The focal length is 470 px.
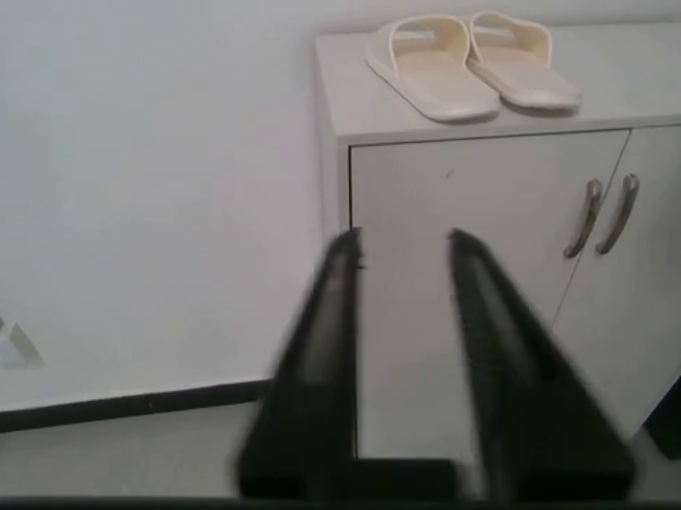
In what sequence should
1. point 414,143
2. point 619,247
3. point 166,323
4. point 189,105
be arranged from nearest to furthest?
point 414,143 → point 619,247 → point 189,105 → point 166,323

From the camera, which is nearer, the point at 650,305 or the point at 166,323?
the point at 650,305

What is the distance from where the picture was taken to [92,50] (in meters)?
0.45

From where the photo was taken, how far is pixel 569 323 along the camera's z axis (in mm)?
434

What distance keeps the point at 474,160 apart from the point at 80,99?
15.85 inches

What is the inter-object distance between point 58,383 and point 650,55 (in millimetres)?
867

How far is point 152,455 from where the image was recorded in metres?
0.75

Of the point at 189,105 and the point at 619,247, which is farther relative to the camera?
the point at 189,105

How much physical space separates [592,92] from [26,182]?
564 mm

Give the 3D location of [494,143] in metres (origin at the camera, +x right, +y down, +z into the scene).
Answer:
(0.100, -0.073, 0.295)

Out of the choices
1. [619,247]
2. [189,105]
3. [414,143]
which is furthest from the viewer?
[189,105]

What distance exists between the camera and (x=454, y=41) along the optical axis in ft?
1.11

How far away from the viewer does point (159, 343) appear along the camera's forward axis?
693 mm

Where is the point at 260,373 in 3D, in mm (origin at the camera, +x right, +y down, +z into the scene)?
(-131, 195, 765)

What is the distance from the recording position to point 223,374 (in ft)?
2.48

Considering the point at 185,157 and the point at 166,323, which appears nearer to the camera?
the point at 185,157

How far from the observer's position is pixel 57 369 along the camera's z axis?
2.307 ft

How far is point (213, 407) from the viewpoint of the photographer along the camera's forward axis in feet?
2.62

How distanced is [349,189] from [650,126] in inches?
8.44

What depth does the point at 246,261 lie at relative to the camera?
0.62 m

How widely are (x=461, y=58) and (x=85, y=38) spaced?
13.87 inches

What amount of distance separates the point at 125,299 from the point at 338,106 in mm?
470

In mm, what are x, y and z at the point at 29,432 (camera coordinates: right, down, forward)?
(-508, 292, 776)
